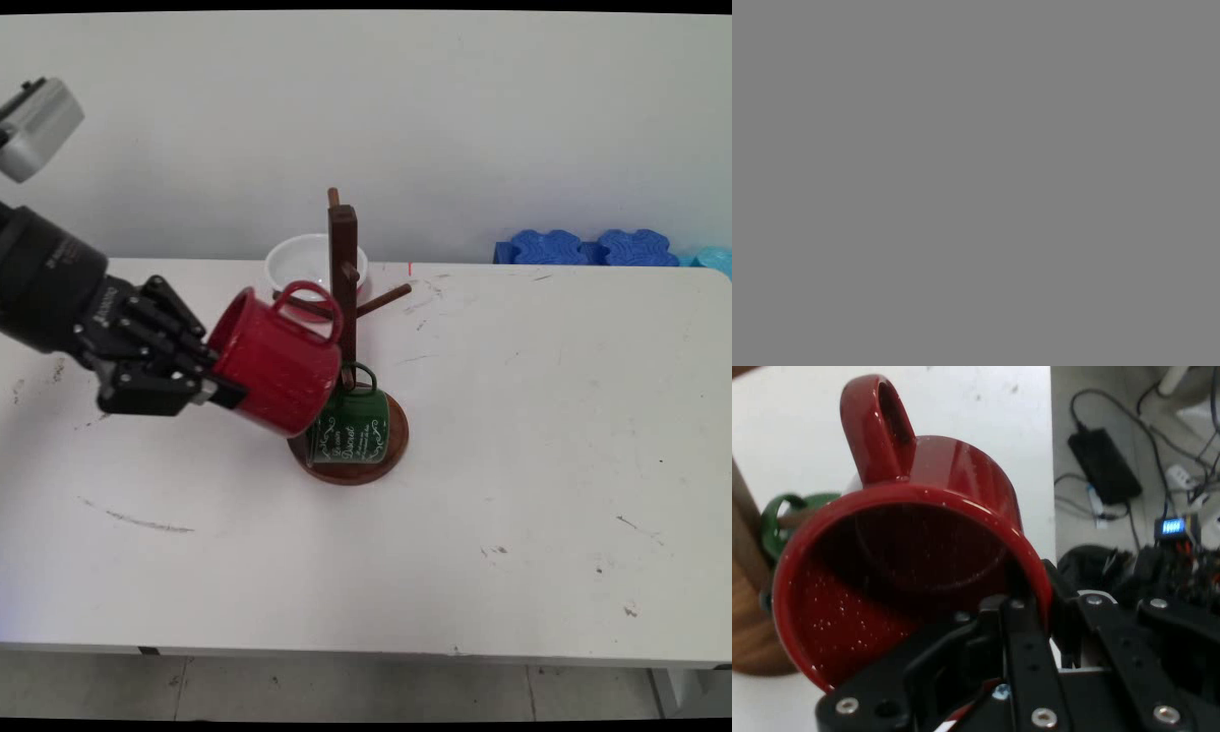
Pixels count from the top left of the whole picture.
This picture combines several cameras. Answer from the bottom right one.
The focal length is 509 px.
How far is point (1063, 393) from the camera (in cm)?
127.7
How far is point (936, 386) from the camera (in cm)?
58.0
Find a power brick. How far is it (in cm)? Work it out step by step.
Position in the image: (1106, 465)
Edge pixels: (1082, 430), (1125, 501)
Size in pixels = √((1125 − 1082)² + (501 − 430)²) = 83 px
True size ≈ 19.6 cm
Depth = focal length × true size / size in pixels = 509 × 19.6 / 83 = 120.2 cm
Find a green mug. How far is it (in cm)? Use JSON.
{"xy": [770, 528], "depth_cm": 32.0}
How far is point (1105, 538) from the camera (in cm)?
109.9
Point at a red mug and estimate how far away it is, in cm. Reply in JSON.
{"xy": [915, 571], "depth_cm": 23.3}
